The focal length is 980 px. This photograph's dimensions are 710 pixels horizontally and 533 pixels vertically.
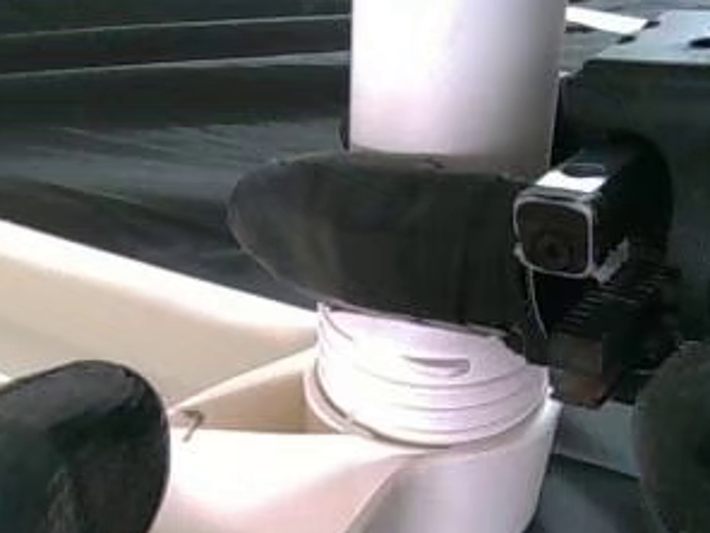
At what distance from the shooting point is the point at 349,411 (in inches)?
7.91

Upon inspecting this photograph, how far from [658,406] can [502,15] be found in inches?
3.17

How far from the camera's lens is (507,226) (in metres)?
0.142

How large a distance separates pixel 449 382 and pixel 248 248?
1.84 inches

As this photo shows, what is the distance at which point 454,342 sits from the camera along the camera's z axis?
0.182m

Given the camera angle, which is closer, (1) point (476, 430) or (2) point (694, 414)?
(2) point (694, 414)

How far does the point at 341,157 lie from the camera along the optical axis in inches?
6.54

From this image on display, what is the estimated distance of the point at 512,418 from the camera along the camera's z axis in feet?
0.669

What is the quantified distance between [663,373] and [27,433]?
60 mm

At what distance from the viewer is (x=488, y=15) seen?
0.156 m

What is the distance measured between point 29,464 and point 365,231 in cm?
9.5

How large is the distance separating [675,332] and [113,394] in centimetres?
8.5

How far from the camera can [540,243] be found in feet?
0.435

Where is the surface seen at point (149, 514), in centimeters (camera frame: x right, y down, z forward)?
(-2.1, 2.6, 9.8)

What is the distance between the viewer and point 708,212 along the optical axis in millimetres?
132

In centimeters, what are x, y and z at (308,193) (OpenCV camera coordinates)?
(-0.8, -1.2, 16.7)

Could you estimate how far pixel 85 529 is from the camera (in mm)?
78

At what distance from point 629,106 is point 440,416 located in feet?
0.256

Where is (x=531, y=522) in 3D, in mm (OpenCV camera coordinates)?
(44, 63, 238)
